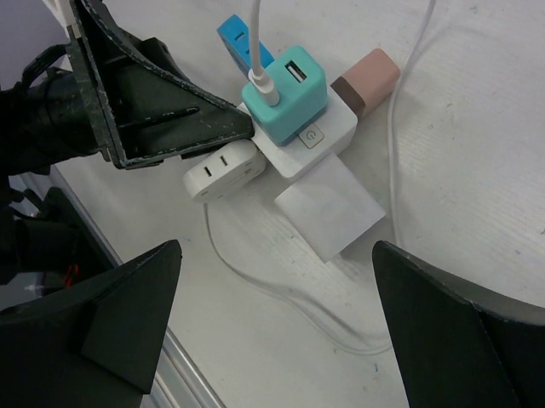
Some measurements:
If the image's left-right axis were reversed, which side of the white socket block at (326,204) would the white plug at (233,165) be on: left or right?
right
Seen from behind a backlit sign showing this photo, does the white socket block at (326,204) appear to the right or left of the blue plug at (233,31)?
left
